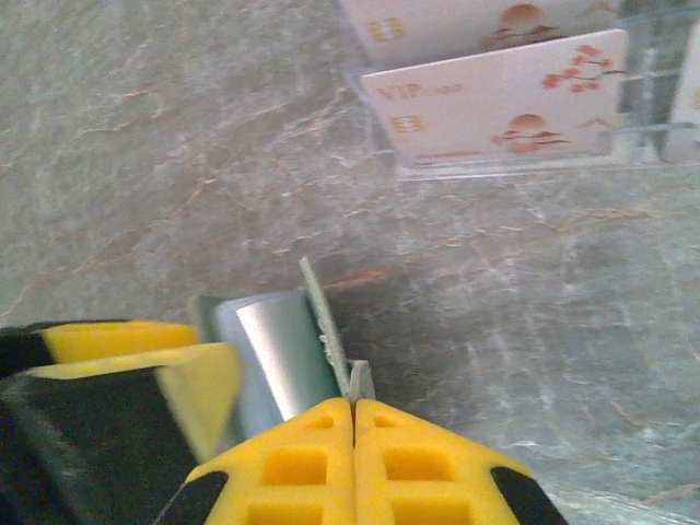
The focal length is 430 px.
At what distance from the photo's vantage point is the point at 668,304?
156 mm

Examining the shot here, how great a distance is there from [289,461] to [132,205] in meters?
0.279

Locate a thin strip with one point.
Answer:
[325, 312]

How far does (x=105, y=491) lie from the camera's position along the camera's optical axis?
11.8 cm

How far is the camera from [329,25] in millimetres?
227

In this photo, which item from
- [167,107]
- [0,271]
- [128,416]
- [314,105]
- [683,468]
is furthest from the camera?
[0,271]

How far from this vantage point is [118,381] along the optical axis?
0.395 ft

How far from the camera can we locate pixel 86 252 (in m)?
0.323

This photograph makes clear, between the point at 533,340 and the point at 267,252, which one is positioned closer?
the point at 533,340

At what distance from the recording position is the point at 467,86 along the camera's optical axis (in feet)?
0.495

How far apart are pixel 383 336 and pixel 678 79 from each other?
0.488 ft

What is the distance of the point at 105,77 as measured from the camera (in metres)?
0.317

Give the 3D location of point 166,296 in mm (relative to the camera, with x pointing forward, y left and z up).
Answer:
(281, 124, -25)

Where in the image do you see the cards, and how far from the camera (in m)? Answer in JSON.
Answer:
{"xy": [492, 104], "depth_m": 0.156}

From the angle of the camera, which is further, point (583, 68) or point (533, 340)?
point (533, 340)

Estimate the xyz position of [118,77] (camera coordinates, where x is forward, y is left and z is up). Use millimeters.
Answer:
(310, 173, 133)

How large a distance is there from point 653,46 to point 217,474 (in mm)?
170

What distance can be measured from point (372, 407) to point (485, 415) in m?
0.120

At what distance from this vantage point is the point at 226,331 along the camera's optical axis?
160 millimetres
